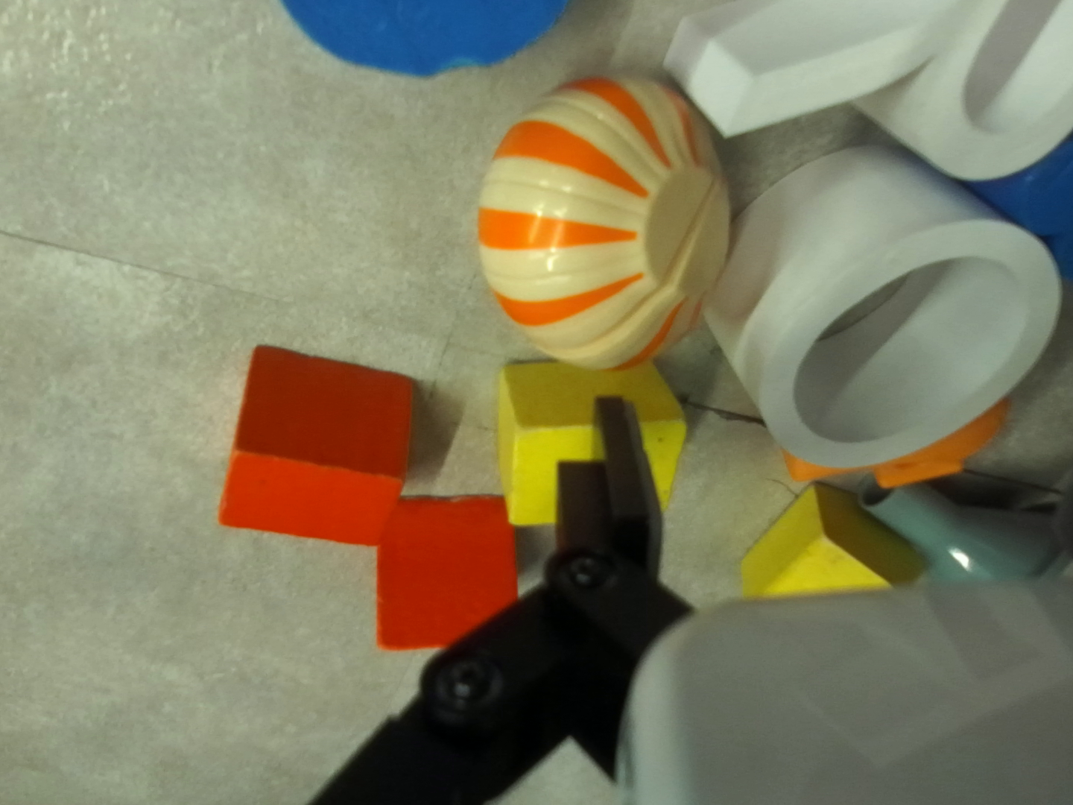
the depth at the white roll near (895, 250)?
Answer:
15.5 cm
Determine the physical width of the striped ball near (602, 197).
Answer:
4.7 cm
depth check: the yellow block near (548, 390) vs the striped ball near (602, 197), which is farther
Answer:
the yellow block
